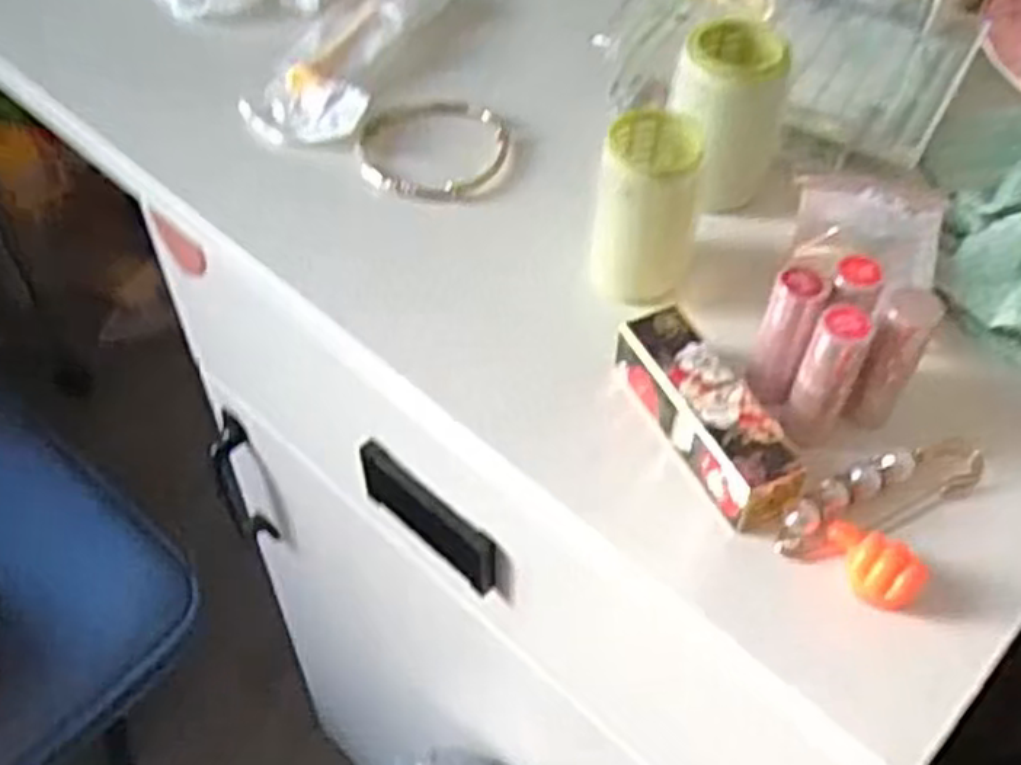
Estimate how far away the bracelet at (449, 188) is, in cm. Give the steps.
Edges: (356, 149), (515, 149)
Real size ≈ 6.6 cm
Size in the image = 515 − 356 = 159 px
Focal length ≈ 1030 px
Distance = focal length × real size / size in the image = 1030 × 6.6 / 159 = 42.8 cm
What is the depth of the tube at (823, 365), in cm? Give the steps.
Edges: (854, 305), (798, 444)
Real size ≈ 4.7 cm
Size in the image = √((854 − 798)² + (444 − 305)²) = 150 px
Distance = focal length × real size / size in the image = 1030 × 4.7 / 150 = 32.3 cm
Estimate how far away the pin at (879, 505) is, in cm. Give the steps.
Edges: (774, 545), (984, 455)
Real size ≈ 7.2 cm
Size in the image = √((984 − 774)² + (545 − 455)²) = 228 px
Distance = focal length × real size / size in the image = 1030 × 7.2 / 228 = 32.5 cm
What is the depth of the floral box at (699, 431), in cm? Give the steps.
Edges: (635, 317), (782, 518)
Real size ≈ 8.1 cm
Size in the image = √((782 − 635)² + (518 − 317)²) = 249 px
Distance = focal length × real size / size in the image = 1030 × 8.1 / 249 = 33.5 cm
